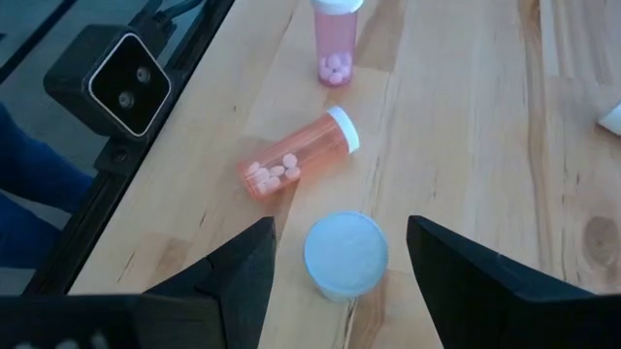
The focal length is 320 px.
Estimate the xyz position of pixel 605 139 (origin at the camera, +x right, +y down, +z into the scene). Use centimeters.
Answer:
(16.4, -2.0, 17.6)

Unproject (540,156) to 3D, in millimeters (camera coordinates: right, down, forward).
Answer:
(125, -10, 173)

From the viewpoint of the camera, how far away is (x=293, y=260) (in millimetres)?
153

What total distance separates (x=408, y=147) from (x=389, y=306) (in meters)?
0.086

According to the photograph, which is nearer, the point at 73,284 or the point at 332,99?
the point at 73,284

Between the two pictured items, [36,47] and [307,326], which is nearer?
[307,326]

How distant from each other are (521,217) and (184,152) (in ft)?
0.611

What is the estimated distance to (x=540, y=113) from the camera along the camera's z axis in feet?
0.607

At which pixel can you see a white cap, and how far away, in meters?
(346, 254), 0.096 meters

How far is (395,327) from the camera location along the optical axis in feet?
0.453

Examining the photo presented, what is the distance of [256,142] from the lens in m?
0.185

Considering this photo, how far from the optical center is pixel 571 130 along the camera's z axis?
179mm

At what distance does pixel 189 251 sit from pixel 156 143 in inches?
2.83

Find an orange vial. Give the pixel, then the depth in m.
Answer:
(296, 160), 0.170 m

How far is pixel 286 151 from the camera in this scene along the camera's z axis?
0.561 feet

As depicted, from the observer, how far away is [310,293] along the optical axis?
0.478ft

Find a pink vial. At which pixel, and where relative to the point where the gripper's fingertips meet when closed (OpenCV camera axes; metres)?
(335,40), offset (0.000, -0.092, 0.061)

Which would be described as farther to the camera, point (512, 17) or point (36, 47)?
point (36, 47)

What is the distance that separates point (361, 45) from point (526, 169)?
12.9 cm

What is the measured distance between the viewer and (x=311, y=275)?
0.094 m
